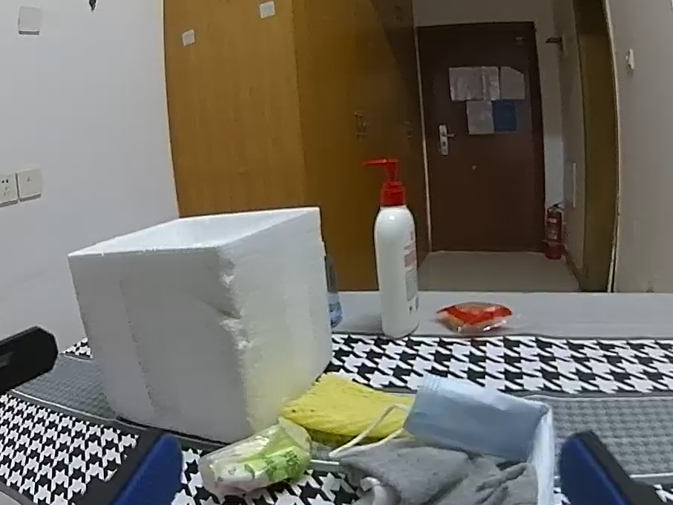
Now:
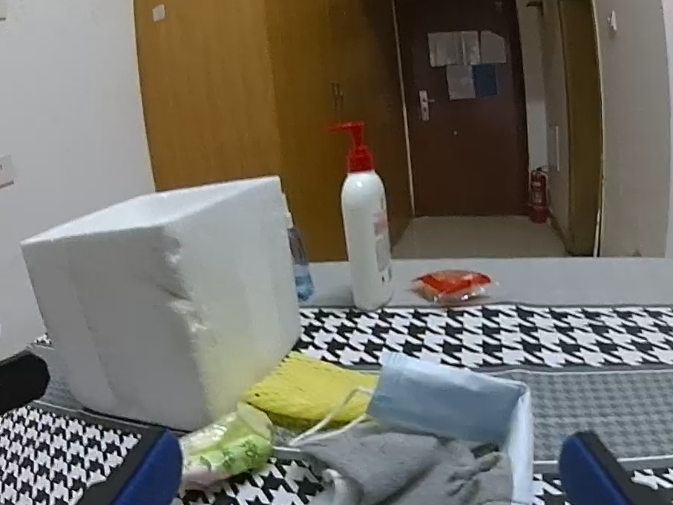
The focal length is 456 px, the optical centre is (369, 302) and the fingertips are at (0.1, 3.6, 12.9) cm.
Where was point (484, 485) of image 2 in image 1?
[512, 491]
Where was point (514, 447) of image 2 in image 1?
[537, 460]
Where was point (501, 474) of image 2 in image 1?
[527, 481]
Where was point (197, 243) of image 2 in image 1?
[248, 265]
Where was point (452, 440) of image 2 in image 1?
[479, 455]
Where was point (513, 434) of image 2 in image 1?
[537, 449]
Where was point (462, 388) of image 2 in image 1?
[492, 407]
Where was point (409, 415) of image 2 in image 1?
[442, 430]
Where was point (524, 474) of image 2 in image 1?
[547, 484]
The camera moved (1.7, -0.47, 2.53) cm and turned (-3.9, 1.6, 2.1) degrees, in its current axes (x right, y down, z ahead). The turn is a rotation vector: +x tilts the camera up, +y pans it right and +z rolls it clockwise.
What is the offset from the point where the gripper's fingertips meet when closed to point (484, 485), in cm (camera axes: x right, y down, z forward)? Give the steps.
Same point in image 1: (512, 491)
Lens distortion: too large to triangulate
Depth by eye: about 18.9 cm
Right of the camera: about 5.1 cm
Down from the camera: about 8.2 cm
From the fingertips = (right, down, depth) - fingertips = (5.1, 8.2, 18.9) - (0.1, 3.6, 12.9) = (5.0, 4.6, 6.0) cm
Between the fingers? no
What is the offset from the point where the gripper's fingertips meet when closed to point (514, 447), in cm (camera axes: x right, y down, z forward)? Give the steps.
Same point in image 1: (537, 460)
Lens distortion: too large to triangulate
Depth by eye: about 21.7 cm
Right of the camera: about 7.4 cm
Down from the camera: about 7.4 cm
From the fingertips = (right, down, depth) - fingertips = (7.4, 7.4, 21.7) - (0.1, 3.6, 12.9) = (7.3, 3.8, 8.8) cm
Between the fingers? no
